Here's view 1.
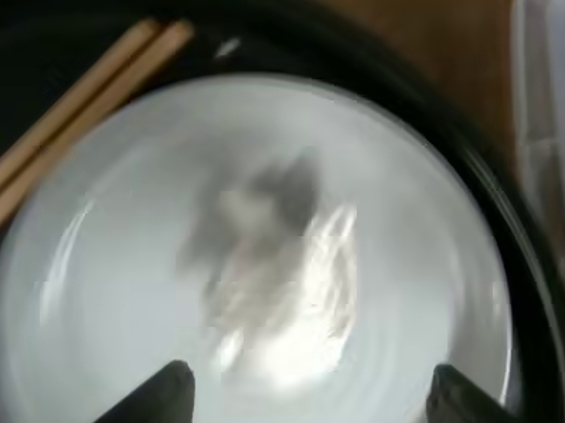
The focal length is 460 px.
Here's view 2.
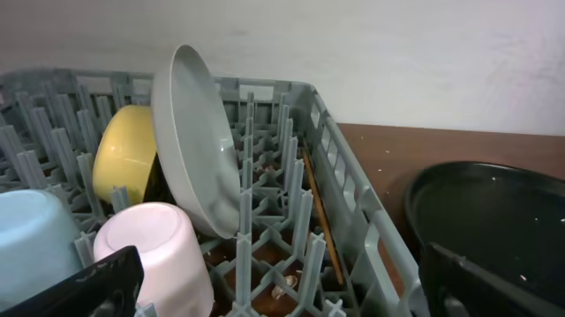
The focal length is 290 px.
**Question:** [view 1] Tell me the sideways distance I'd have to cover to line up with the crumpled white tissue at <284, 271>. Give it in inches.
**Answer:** Left 0.4 inches

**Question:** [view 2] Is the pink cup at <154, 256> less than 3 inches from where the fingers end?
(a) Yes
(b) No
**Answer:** (b)

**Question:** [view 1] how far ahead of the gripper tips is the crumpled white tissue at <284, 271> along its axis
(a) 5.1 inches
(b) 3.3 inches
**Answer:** (b)

